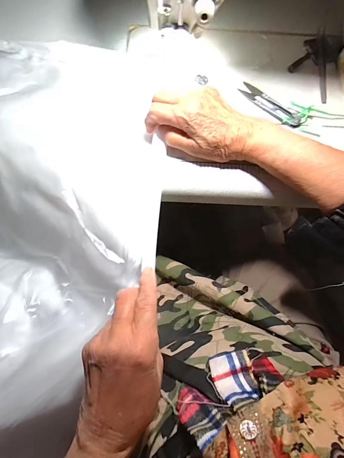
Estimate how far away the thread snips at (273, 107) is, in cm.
35.0
